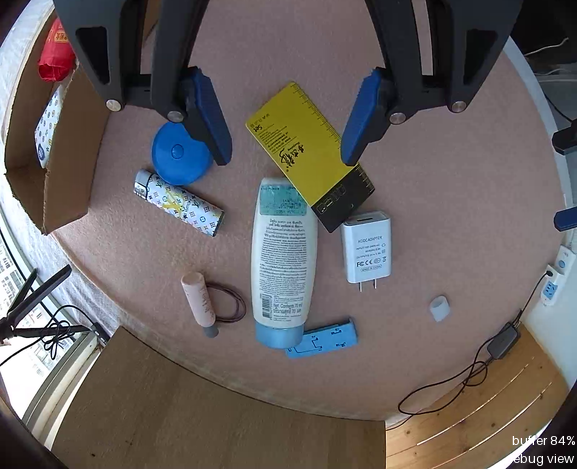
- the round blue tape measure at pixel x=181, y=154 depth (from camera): 13.8 centimetres
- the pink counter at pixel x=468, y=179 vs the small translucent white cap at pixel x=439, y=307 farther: the small translucent white cap
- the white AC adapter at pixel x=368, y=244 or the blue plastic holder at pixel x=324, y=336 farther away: the blue plastic holder
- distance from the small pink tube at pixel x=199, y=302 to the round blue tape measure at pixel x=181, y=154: 11.8 centimetres
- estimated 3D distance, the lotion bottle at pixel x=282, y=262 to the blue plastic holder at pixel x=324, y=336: 10.3 centimetres
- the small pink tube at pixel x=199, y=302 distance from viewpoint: 16.7 centimetres
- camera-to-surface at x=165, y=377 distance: 20.5 centimetres
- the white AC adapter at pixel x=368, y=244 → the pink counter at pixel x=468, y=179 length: 12.0 centimetres
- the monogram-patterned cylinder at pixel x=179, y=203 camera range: 15.1 centimetres
